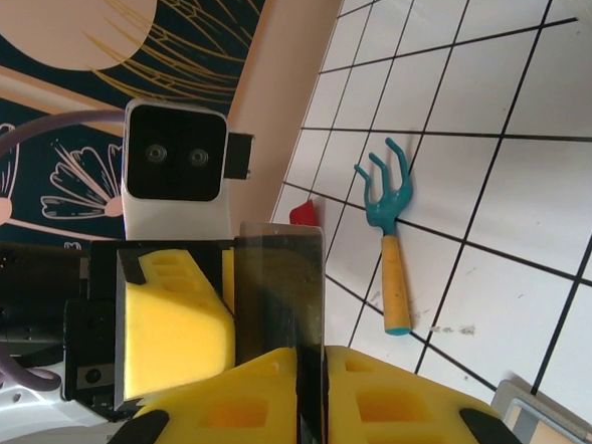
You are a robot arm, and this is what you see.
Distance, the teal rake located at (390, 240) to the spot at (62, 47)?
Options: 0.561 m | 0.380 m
0.561 m
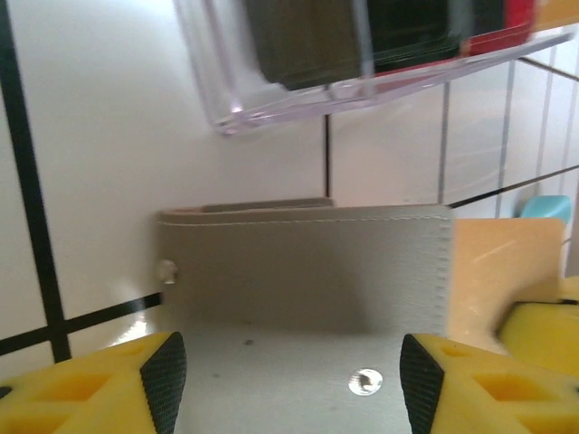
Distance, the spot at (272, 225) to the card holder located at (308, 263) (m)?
0.014 m
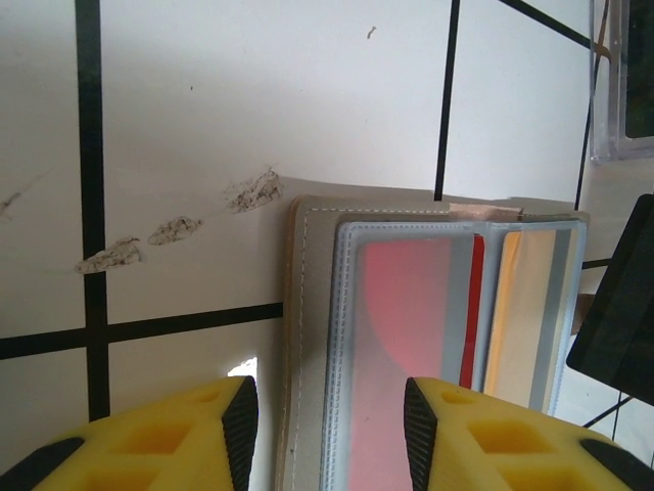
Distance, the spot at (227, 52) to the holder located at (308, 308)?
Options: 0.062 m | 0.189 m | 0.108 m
0.062 m
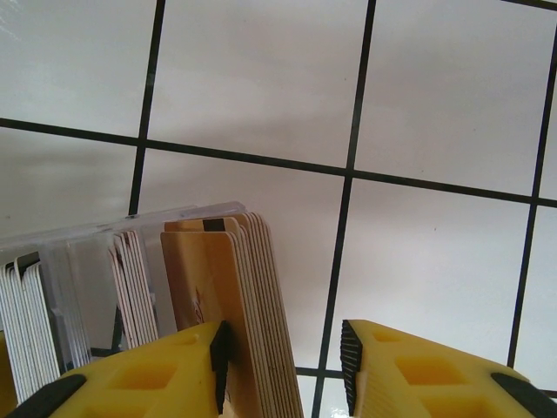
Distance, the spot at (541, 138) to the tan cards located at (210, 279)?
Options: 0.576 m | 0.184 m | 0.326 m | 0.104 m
0.184 m
